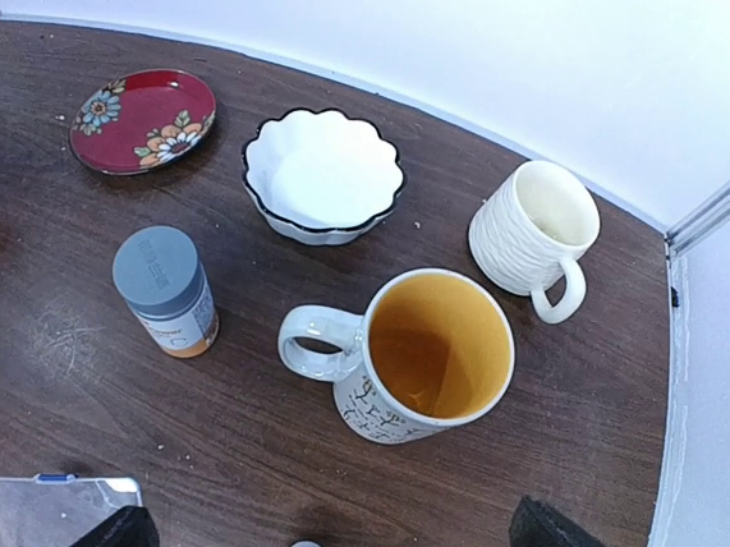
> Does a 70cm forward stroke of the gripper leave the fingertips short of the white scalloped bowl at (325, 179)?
Nope
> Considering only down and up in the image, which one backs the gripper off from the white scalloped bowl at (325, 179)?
Down
